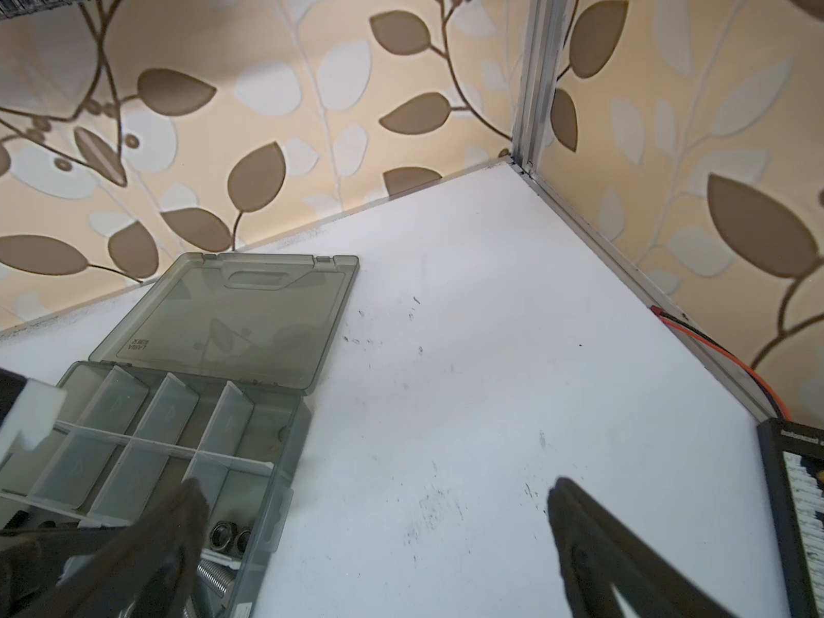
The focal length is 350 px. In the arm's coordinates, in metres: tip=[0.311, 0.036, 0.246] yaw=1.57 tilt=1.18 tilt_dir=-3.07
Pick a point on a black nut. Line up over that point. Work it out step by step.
Black nut: at (223, 533)
Spot straight below the gripper: (430, 575)
Error right in the image ≈ -0.182 m
Error up in the image ≈ 0.032 m
Image right, in the arm's axes = (cos(yaw), sin(yaw)) = (cos(1.57), sin(1.57)) = (0.001, 1.000)
Image up, in the arm's axes = (-sin(yaw), cos(yaw)) = (-1.000, 0.001)
Move = error right * image right + error up * image up = -0.182 * (0.001, 1.000) + 0.032 * (-1.000, 0.001) = (-0.032, -0.182) m
Target = tip + move = (0.311, 0.036) + (-0.032, -0.182) = (0.279, -0.146) m
Length of the move = sqrt((-0.032)^2 + (-0.182)^2) = 0.185 m
Lined up already (within 0.02 m)? 0.185 >= 0.02, so no
